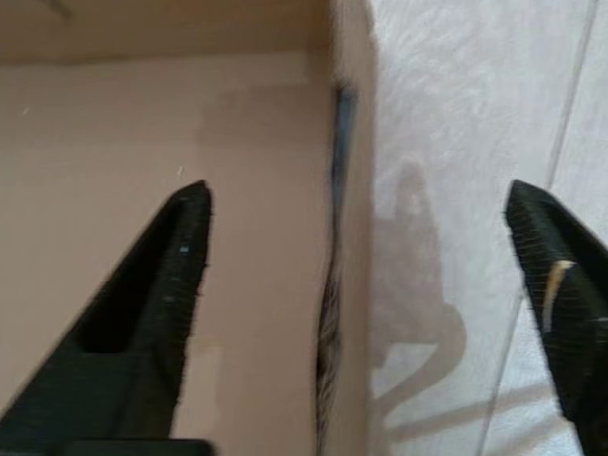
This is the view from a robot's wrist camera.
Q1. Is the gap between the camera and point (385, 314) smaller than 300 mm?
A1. Yes.

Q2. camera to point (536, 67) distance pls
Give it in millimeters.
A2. 221 mm.

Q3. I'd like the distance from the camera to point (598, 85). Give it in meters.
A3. 0.215 m.

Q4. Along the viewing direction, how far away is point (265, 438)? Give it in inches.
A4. 9.5 in.

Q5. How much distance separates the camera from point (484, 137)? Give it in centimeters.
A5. 22.5 cm.

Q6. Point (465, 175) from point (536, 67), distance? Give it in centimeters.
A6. 5.7 cm.

